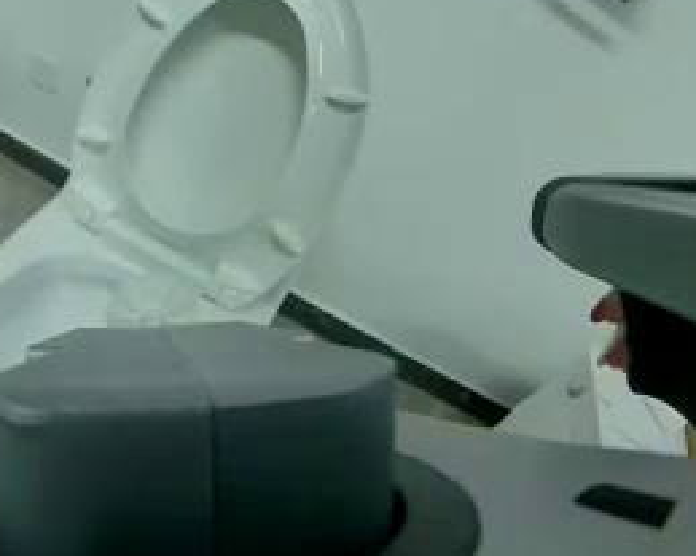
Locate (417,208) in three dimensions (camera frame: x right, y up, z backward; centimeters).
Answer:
(14.8, 14.1, -88.9)

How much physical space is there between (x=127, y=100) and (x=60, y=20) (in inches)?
20.95

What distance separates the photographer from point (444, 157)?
2.658ft

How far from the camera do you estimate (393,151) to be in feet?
2.659

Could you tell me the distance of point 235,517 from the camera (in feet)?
0.203

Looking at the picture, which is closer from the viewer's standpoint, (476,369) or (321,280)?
(321,280)

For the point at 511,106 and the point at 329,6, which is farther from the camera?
the point at 511,106

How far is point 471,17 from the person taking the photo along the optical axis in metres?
0.639

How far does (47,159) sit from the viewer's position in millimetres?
860

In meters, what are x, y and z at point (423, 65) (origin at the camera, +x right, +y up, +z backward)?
(0.154, 0.363, -0.697)

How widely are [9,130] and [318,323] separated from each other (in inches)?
40.92

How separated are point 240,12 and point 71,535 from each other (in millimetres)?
506

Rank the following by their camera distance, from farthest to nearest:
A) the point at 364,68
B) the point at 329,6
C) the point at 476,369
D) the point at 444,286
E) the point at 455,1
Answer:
the point at 476,369 > the point at 444,286 > the point at 455,1 > the point at 364,68 > the point at 329,6

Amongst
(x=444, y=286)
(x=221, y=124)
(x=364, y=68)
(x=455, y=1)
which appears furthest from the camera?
(x=444, y=286)

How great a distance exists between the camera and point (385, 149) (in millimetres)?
806

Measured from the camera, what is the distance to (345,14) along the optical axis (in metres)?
0.398

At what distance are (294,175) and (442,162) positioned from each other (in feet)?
1.443

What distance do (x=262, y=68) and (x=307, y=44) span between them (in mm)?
82

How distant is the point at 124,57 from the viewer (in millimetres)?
389

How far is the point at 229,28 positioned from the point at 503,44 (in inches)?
19.32

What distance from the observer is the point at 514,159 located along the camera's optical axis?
0.806 metres

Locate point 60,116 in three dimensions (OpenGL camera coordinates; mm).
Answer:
(-695, 393, -778)

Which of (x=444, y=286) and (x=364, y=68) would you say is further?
(x=444, y=286)
